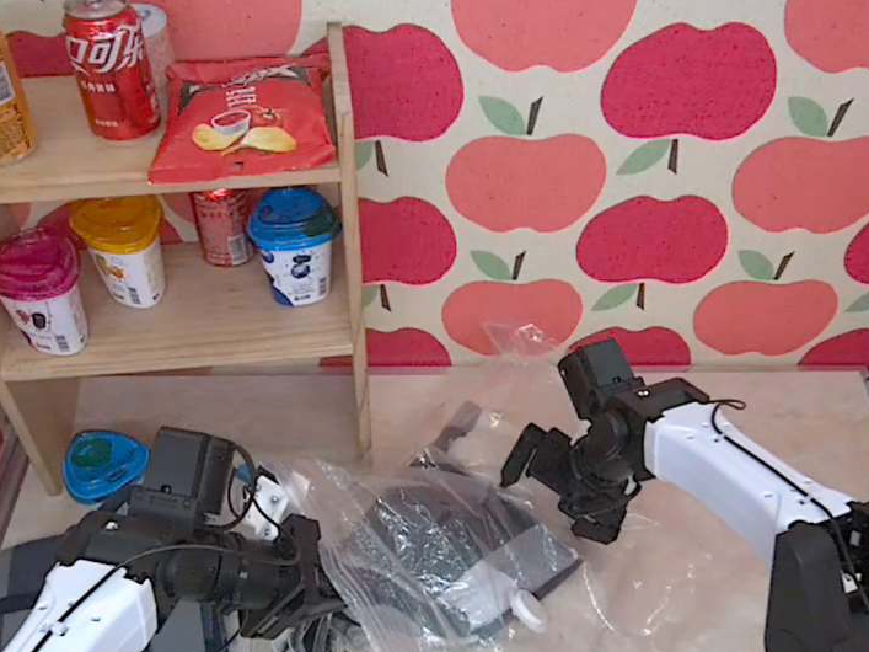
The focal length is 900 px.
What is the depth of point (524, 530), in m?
0.950
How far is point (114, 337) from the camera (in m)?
0.979
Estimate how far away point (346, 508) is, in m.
0.831
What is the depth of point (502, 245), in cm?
111.9
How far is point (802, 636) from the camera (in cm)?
59.3
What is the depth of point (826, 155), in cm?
103.1
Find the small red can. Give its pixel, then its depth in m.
(220, 214), 0.981 m
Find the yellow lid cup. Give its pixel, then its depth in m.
(121, 234), 0.927 m
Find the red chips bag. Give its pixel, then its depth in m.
(268, 115), 0.788 m
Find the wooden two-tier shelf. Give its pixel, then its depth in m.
(68, 265), 0.896 m
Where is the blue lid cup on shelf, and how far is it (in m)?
(293, 231), 0.939 m
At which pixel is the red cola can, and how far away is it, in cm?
(106, 33), 74.9 cm
